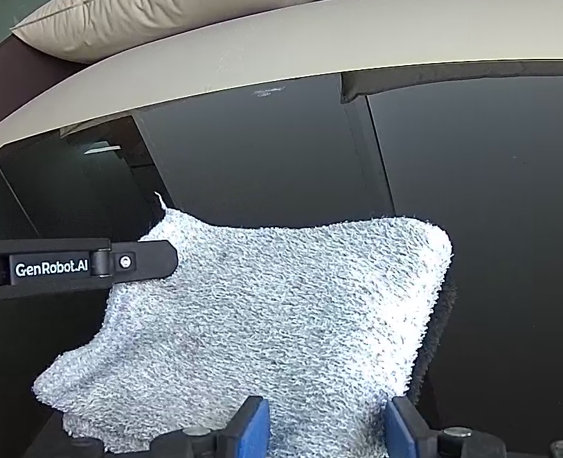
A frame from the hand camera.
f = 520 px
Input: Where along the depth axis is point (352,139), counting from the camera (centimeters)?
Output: 37.1 cm.
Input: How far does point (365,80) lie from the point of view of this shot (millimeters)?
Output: 471 mm.
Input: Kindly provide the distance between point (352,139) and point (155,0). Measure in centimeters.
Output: 111.2 cm.
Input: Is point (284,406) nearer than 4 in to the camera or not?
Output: Nope.
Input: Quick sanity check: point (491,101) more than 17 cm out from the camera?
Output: Yep.
